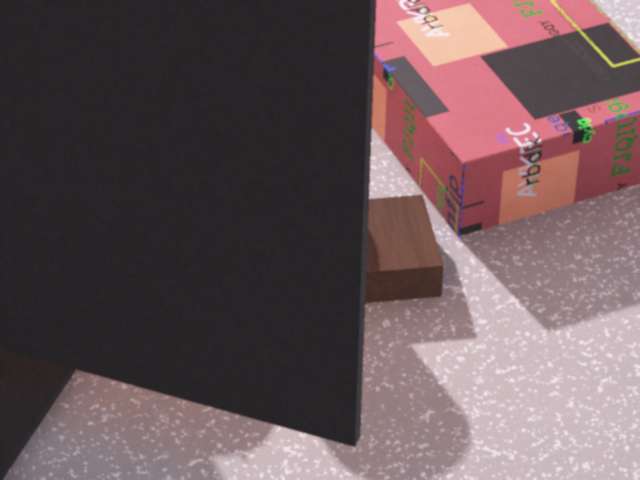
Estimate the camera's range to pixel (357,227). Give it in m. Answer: 1.11
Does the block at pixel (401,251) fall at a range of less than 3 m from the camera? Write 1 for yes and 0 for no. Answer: 1
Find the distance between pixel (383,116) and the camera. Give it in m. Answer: 1.51
